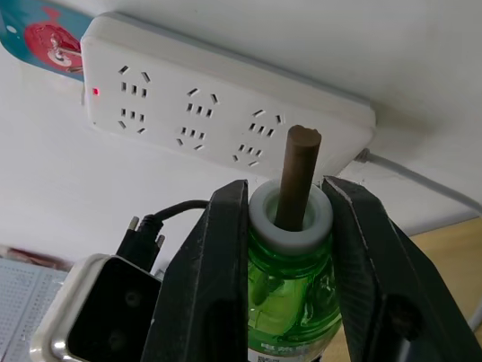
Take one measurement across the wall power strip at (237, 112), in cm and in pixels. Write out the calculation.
Real size ≈ 18.1 cm
Edges: (83, 63), (360, 152)
Size in pixels = √((360 - 83)² + (152 - 63)²) = 291 px
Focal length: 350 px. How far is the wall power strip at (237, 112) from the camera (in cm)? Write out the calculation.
Distance = focal length × real size / size in pixels = 350 × 18.1 / 291 = 21.8 cm
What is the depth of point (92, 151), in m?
0.355
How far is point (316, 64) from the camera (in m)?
0.214
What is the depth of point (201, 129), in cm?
23.7
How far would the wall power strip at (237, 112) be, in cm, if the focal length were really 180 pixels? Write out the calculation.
Distance = focal length × real size / size in pixels = 180 × 18.1 / 291 = 11.2 cm
